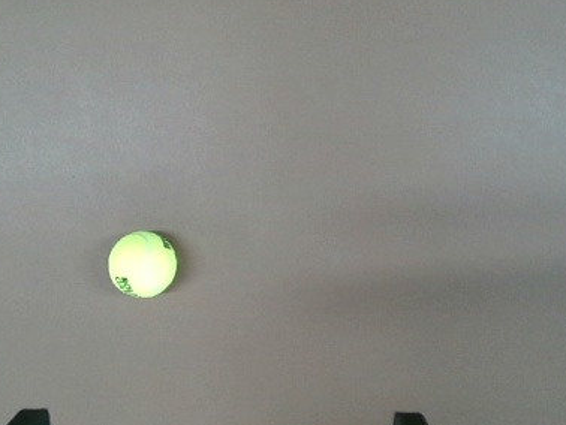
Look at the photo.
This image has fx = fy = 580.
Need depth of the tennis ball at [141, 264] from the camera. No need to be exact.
58 cm.
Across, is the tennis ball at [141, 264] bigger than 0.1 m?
no
